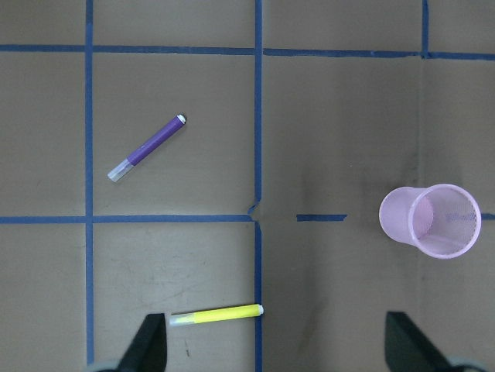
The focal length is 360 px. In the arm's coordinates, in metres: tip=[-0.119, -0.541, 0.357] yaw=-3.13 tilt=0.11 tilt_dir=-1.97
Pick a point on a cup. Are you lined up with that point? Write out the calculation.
Cup: pixel (435, 218)
Where the gripper would land: (247, 226)
Offset right in the picture ≈ 0.272 m
Offset up in the picture ≈ 0.007 m
Picture right, in the arm's axes = (cos(yaw), sin(yaw)) = (cos(-3.13), sin(-3.13)) = (-1.000, -0.012)
Picture up, in the arm's axes = (-sin(yaw), cos(yaw)) = (0.012, -1.000)
Move = offset right × picture right + offset up × picture up = 0.272 × (-1.000, -0.012) + 0.007 × (0.012, -1.000) = (-0.272, -0.010) m
Goal = tip + move = (-0.119, -0.541) + (-0.272, -0.010) = (-0.391, -0.551) m
Distance to move = √((-0.272)² + (-0.010)²) = 0.272 m
Lined up (within 0.02 m)? 0.272 ≥ 0.02, so no
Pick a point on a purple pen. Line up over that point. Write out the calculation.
Purple pen: pixel (178, 122)
Where the gripper would land: (247, 226)
Offset right in the picture ≈ -0.096 m
Offset up in the picture ≈ 0.149 m
Picture right, in the arm's axes = (cos(yaw), sin(yaw)) = (cos(-3.13), sin(-3.13)) = (-1.000, -0.012)
Picture up, in the arm's axes = (-sin(yaw), cos(yaw)) = (0.012, -1.000)
Move = offset right × picture right + offset up × picture up = -0.096 × (-1.000, -0.012) + 0.149 × (0.012, -1.000) = (0.098, -0.148) m
Goal = tip + move = (-0.119, -0.541) + (0.098, -0.148) = (-0.021, -0.689) m
Distance to move = √(0.098² + (-0.148)²) = 0.178 m
Lined up to begin with (within 0.02 m)? 0.178 ≥ 0.02, so no
